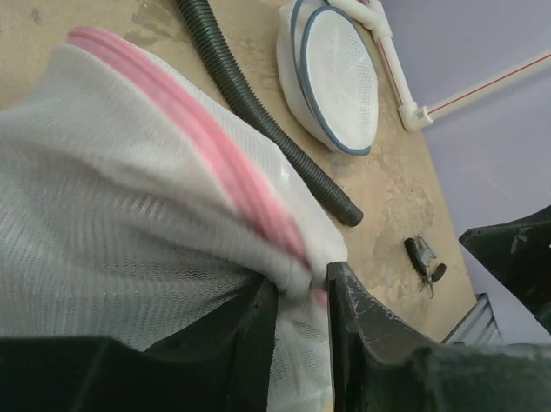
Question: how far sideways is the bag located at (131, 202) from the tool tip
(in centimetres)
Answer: left 5.5

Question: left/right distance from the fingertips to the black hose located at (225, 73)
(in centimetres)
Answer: left 8.1

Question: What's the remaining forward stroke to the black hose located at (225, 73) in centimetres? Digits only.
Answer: 22.5

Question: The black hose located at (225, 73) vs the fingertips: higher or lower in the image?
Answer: higher

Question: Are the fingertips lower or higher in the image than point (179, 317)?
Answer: higher

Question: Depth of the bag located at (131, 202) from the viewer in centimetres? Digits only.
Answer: 11.8

